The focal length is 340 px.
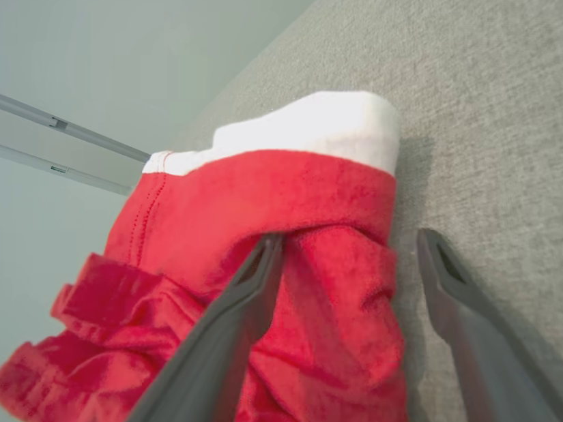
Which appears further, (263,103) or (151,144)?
(151,144)

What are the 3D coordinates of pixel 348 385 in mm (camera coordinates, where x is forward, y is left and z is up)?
(85, -17, -45)

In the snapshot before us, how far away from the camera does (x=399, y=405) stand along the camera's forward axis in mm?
84

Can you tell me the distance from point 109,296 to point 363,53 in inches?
5.93

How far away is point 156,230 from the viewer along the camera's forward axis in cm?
16.6

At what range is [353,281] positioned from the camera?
9.1 cm

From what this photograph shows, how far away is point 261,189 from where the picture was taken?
0.11 metres

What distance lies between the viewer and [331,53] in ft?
0.58

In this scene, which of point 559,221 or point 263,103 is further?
point 263,103

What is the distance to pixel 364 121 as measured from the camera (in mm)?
94

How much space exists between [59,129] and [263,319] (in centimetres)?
108.3

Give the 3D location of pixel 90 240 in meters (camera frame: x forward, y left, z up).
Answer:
(0.965, 0.495, -0.079)

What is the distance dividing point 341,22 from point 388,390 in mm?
183

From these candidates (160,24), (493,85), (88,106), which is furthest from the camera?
(88,106)

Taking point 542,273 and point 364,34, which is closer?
point 542,273

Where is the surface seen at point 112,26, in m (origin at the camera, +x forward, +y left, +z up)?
(0.647, 0.301, 0.333)

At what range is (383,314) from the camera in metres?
0.09

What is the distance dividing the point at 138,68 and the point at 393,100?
74.1 cm

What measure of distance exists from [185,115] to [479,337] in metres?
0.89

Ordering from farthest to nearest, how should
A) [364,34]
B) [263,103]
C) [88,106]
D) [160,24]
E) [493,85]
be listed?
1. [88,106]
2. [160,24]
3. [263,103]
4. [364,34]
5. [493,85]

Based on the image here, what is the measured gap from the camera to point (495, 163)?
85mm

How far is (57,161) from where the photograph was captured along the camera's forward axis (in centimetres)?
95.7

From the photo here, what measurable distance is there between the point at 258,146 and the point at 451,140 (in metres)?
0.06
